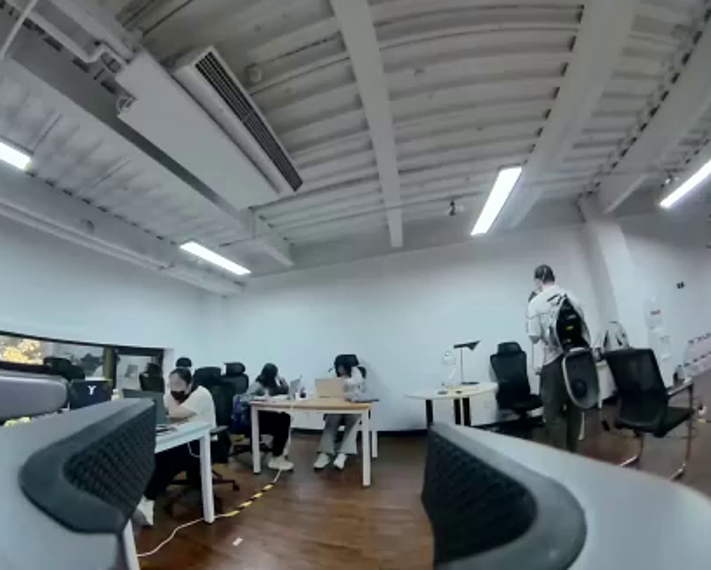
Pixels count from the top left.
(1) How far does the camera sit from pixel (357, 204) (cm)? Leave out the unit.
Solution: 314
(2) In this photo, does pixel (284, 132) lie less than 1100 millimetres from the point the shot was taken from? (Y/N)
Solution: N
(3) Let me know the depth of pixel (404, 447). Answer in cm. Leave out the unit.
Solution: 293
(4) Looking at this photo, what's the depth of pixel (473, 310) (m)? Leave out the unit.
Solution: 3.53
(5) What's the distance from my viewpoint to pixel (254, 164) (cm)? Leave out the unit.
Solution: 179
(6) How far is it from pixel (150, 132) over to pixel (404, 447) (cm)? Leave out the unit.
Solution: 387
